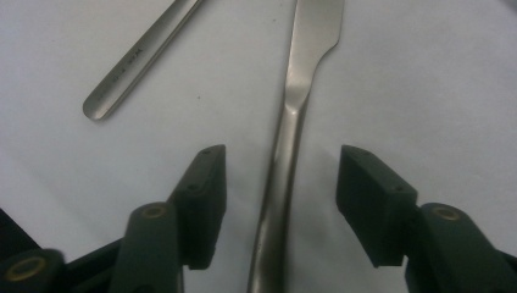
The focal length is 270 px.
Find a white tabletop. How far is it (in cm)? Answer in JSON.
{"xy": [427, 73], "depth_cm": 11.6}
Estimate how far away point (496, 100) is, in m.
0.11
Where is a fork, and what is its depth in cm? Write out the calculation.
Pixel: (137, 65)
Endpoints: (131, 47), (151, 64)
Apparent span = sqrt((151 - 131)**2 + (64 - 47)**2) = 26 px
Actual span ~ 1.2 cm
Depth = focal length * actual span / apparent span = 270 * 1.2 / 26 = 12.5 cm
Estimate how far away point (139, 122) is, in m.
0.12
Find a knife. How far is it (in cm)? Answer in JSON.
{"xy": [287, 151], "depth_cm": 11.7}
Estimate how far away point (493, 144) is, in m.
0.11
